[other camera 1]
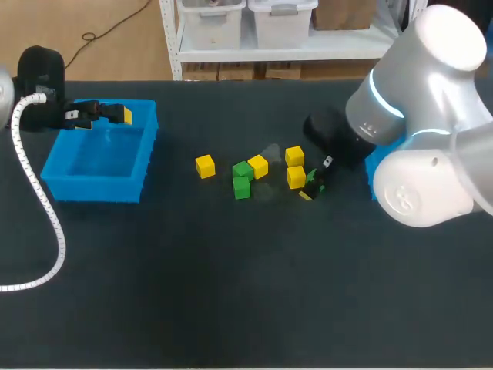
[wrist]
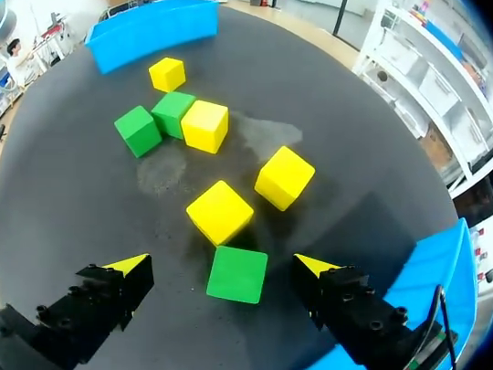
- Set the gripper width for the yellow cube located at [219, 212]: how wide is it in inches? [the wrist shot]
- Approx. 1.2 in
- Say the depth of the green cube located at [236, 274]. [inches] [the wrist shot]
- Approx. 3.8 in
